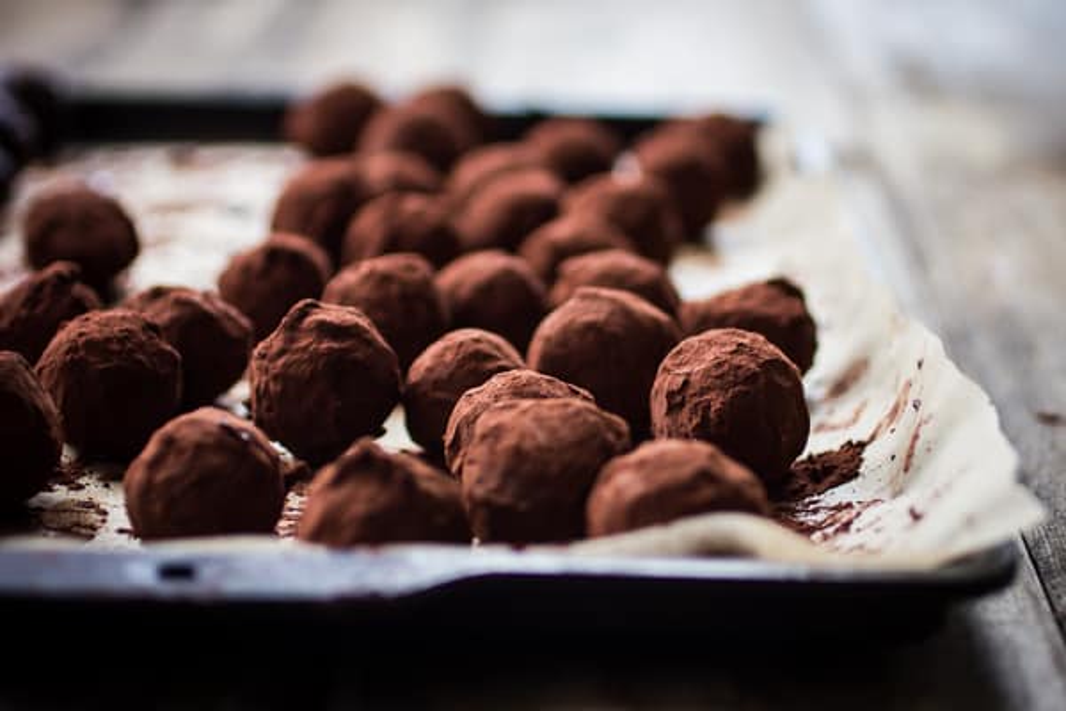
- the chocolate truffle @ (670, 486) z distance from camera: 0.287 metres
